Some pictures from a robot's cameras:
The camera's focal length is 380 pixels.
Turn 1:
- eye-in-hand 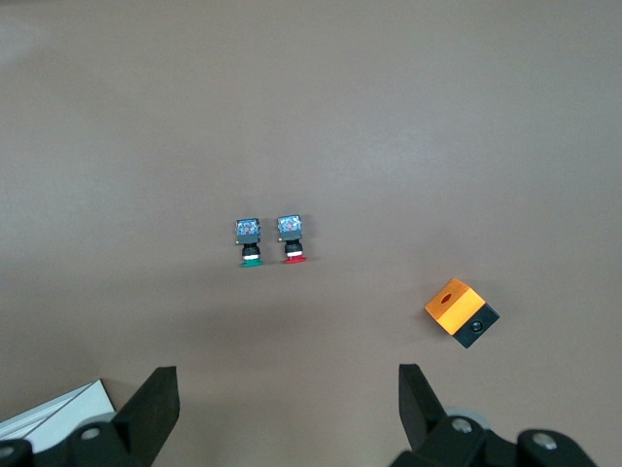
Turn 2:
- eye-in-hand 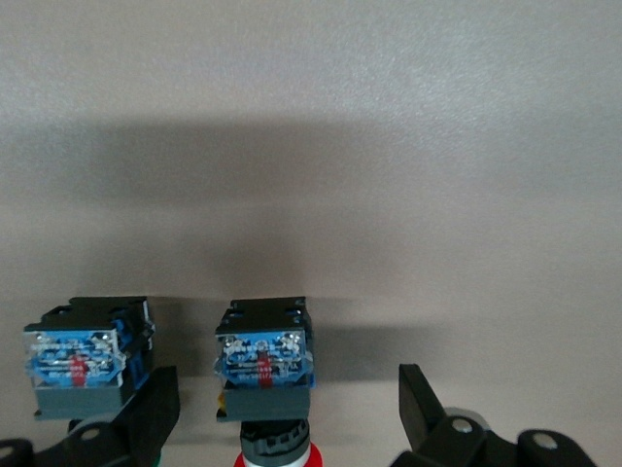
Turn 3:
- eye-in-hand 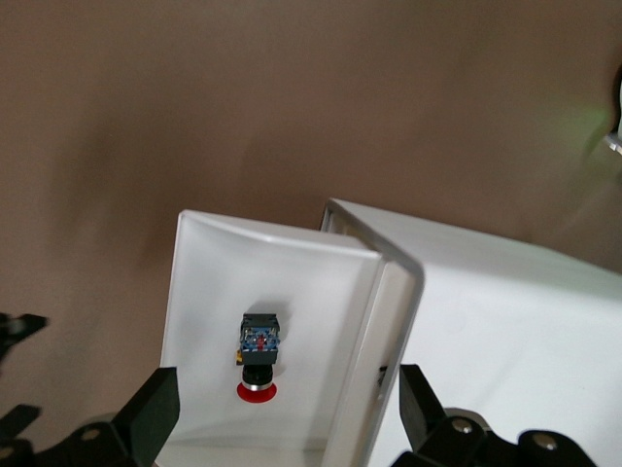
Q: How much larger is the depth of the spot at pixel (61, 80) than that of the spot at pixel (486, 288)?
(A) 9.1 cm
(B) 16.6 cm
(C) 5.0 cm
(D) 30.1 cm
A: B
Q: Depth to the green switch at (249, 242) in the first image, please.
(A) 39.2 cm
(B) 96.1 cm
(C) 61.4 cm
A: C
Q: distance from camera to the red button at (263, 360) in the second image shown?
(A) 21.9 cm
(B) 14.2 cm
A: B
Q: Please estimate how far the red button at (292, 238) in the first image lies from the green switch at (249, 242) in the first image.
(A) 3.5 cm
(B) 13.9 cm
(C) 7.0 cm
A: C
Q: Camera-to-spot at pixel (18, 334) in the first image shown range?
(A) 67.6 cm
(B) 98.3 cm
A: A
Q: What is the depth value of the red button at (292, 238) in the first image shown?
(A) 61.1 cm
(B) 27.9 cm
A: A
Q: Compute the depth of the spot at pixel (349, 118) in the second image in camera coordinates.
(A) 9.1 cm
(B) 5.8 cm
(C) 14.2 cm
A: C
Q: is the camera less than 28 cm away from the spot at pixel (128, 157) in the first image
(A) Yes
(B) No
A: B
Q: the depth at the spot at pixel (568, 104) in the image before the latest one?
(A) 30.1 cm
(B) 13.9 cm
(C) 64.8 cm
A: B
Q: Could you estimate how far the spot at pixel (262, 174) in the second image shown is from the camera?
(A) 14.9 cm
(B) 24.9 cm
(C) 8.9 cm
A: A
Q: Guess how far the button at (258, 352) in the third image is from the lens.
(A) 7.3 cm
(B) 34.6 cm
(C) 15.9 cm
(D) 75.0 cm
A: B
